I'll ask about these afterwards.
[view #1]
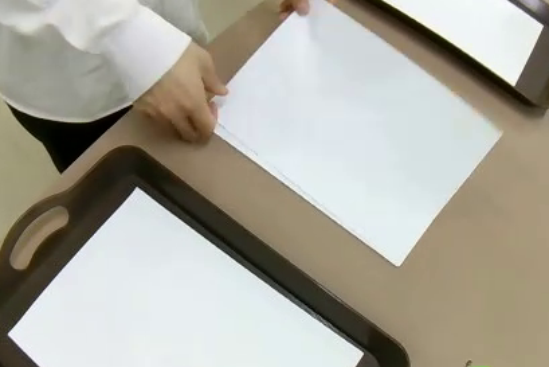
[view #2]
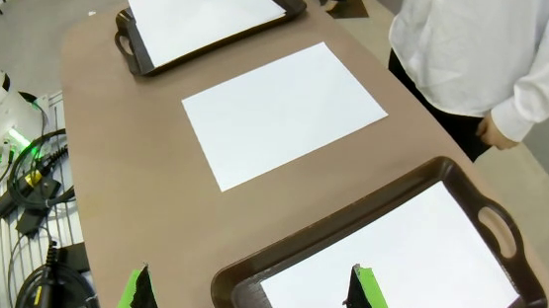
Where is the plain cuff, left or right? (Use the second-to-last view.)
left
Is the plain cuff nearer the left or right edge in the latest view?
right
